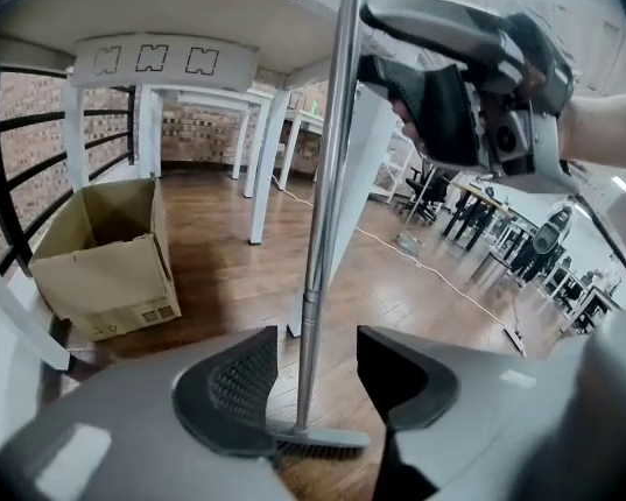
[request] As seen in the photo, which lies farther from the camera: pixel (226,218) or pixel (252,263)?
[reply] pixel (226,218)
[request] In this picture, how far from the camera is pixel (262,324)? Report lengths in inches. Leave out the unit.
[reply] 20.5
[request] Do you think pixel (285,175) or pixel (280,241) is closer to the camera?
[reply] pixel (280,241)
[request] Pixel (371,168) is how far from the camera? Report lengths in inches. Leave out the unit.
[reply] 10.3
